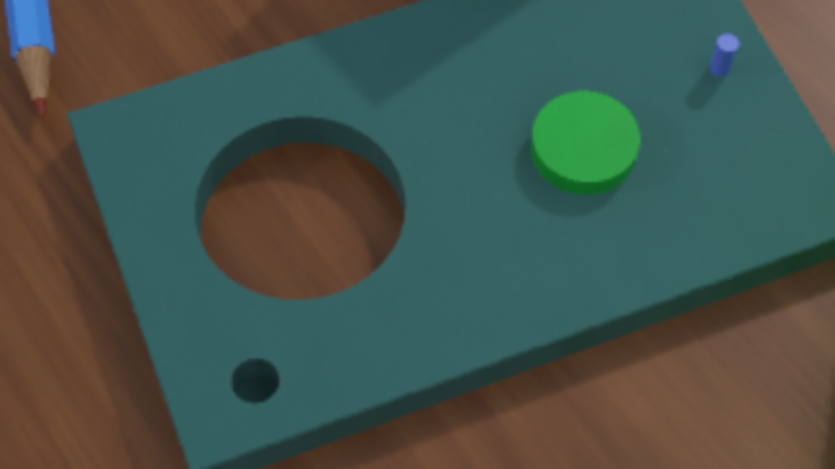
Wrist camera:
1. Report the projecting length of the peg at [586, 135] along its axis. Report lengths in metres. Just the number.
0.006
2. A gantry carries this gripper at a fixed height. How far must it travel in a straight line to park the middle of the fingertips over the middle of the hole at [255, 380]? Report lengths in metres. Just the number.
0.120
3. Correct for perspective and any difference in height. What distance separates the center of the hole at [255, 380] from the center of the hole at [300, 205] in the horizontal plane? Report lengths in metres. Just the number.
0.047
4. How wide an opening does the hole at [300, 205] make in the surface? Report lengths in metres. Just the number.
0.051
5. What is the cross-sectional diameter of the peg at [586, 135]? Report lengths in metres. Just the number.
0.026
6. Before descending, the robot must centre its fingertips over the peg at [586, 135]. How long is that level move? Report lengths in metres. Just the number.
0.184
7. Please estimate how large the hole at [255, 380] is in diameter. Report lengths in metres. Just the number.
0.011
